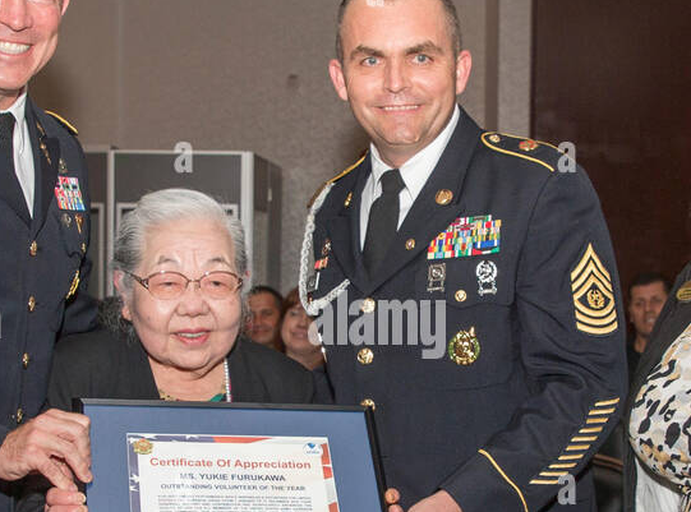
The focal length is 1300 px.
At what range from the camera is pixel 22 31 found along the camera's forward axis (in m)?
1.99

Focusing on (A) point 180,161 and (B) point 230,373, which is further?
(A) point 180,161

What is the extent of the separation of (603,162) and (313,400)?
6.41 m

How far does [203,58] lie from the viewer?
31.6 ft

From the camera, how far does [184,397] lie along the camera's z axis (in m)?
2.10

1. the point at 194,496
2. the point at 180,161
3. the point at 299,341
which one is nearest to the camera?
the point at 194,496

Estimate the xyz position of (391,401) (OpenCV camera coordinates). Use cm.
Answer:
(7, 23, 200)

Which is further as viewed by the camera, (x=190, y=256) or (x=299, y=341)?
(x=299, y=341)

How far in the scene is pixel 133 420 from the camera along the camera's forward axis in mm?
1763

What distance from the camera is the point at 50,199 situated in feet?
6.87

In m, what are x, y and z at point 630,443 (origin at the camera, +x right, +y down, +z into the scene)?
(0.47, 0.31, 2.10)

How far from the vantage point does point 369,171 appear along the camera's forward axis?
2176 mm

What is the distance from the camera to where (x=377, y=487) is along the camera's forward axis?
1770 millimetres

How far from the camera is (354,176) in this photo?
223cm

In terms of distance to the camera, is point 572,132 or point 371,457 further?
point 572,132

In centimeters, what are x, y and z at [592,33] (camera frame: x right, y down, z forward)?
(157, -140, 839)

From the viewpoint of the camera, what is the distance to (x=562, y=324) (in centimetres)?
192

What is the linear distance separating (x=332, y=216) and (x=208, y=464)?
59 cm

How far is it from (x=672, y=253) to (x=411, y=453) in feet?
21.8

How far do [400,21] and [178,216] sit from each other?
1.52 ft

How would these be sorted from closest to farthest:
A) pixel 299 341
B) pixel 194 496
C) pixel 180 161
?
pixel 194 496 < pixel 299 341 < pixel 180 161

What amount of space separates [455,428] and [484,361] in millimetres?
111

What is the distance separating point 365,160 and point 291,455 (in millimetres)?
626
